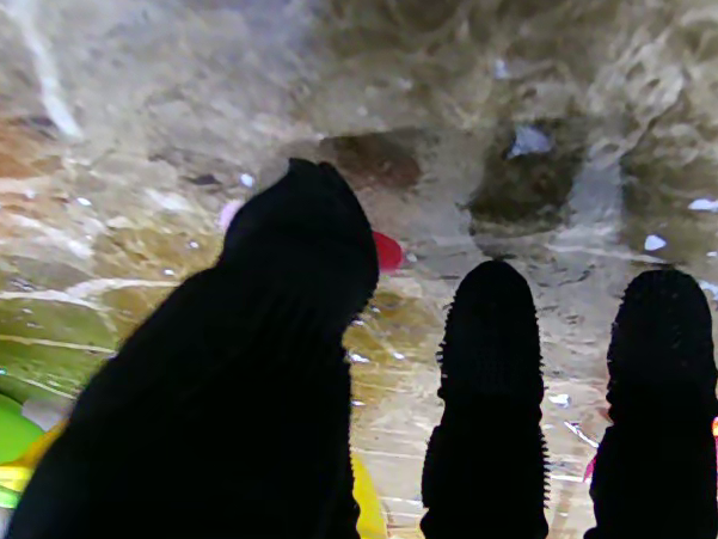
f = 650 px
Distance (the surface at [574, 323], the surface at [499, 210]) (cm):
4.5
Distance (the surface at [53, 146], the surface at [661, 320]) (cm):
11.5
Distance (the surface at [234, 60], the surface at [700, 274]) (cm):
9.0
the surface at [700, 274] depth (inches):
4.6
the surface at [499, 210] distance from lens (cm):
11.6
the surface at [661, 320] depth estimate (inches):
4.1
